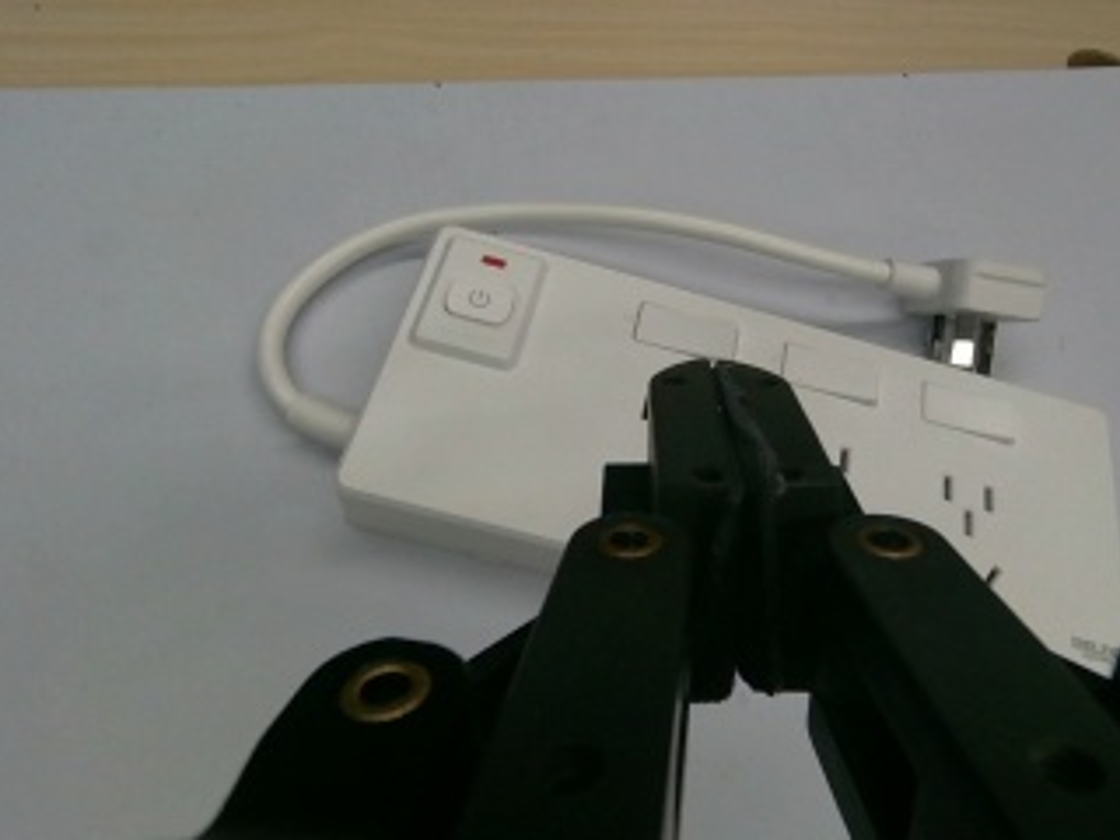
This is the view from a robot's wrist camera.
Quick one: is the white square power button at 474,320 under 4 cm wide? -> Yes
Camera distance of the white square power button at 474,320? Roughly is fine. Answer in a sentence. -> The estimated depth of the white square power button at 474,320 from the camera is 8 in.
